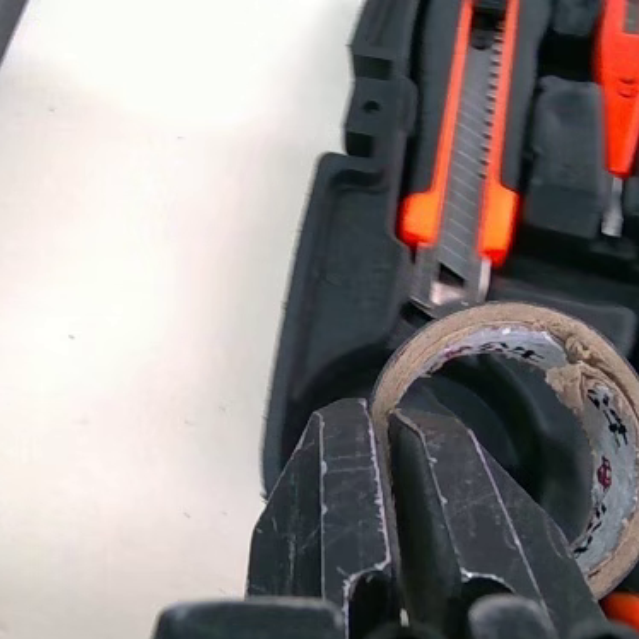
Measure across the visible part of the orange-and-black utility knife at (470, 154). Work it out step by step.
True size ~ 2.9 cm
Endpoints: (411, 145), (522, 163)
Size in the image = sqrt((522 - 411)**2 + (163 - 145)**2) = 112 px
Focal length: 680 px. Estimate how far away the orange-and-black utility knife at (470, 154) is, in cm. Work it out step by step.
Distance from the camera = focal length * true size / size in the image = 680 * 2.9 / 112 = 17.6 cm
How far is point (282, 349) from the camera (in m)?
0.147
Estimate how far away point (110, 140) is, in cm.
19.9
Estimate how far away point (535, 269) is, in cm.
17.3
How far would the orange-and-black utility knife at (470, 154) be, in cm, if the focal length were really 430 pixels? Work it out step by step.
Distance from the camera = focal length * true size / size in the image = 430 * 2.9 / 112 = 11.1 cm
